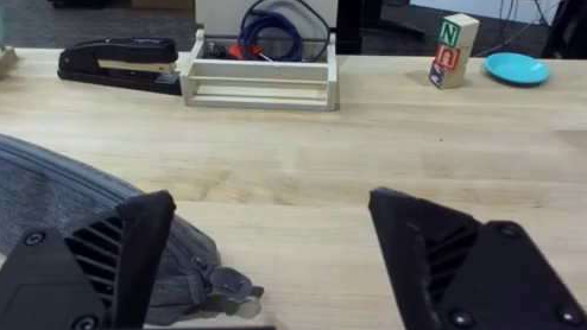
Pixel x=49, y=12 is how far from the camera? 306.6 cm.
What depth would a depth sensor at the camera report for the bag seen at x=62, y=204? 29.0 cm.
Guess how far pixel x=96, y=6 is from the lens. 313.4 cm.
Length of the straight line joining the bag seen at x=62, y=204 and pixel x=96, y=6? 334.6 cm.
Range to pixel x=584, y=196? 42.0 cm.
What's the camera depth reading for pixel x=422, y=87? 57.1 cm.
